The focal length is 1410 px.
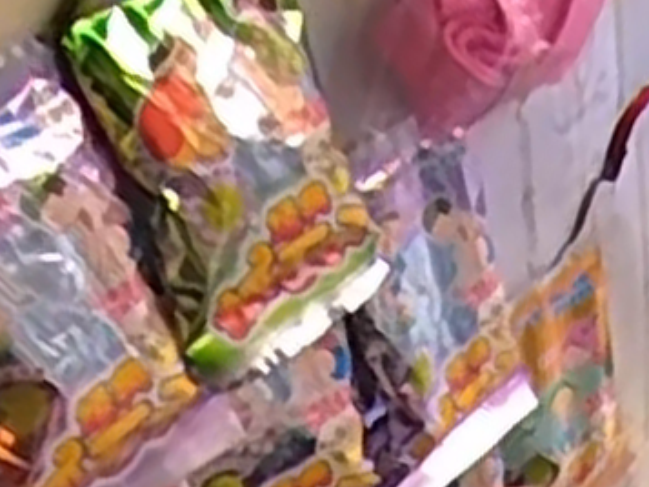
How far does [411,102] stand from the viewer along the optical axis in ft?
1.298

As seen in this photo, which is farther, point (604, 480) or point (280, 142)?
point (604, 480)

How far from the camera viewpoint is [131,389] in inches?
13.41

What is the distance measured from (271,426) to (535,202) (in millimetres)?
132

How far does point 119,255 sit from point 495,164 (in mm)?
150

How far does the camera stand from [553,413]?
49.1 cm

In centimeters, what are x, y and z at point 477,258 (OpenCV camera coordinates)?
(4.7, 0.5, 43.3)

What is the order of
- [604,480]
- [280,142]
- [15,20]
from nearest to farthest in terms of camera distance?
[15,20]
[280,142]
[604,480]

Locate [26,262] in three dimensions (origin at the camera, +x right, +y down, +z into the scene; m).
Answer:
(-0.064, 0.004, 0.323)

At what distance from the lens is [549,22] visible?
1.296ft

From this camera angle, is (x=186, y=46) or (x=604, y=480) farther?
(x=604, y=480)

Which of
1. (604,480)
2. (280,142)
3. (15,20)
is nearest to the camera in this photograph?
(15,20)

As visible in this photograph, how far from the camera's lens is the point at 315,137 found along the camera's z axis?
0.368 metres

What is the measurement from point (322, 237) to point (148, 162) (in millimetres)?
53

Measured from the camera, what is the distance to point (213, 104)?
34.8 centimetres

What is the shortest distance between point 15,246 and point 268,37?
3.35 inches

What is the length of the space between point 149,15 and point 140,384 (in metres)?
0.087

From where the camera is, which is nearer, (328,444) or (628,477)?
(328,444)

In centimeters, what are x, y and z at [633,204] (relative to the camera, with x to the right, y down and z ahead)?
(11.2, -1.4, 50.4)

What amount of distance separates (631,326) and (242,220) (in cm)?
22.1

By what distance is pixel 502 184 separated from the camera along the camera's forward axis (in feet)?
1.478

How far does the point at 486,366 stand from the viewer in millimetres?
440

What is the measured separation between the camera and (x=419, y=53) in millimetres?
382
